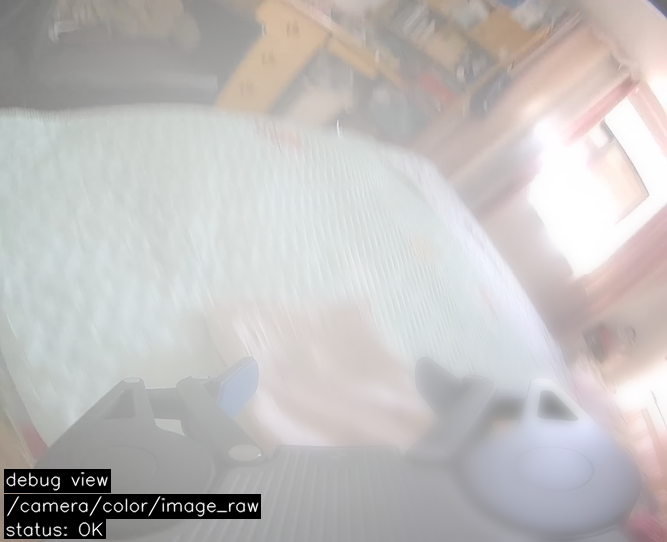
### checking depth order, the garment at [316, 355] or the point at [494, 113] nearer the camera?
the garment at [316, 355]

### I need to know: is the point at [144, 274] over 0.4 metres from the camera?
no

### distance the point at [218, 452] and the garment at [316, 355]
0.190 metres

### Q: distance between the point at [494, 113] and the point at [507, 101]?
0.160 metres

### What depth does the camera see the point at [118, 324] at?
0.160 metres

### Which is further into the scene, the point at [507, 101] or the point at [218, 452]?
the point at [507, 101]

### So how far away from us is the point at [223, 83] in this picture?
0.761 metres

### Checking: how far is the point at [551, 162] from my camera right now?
1.840 metres

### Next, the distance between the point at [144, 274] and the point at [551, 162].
2.614 metres

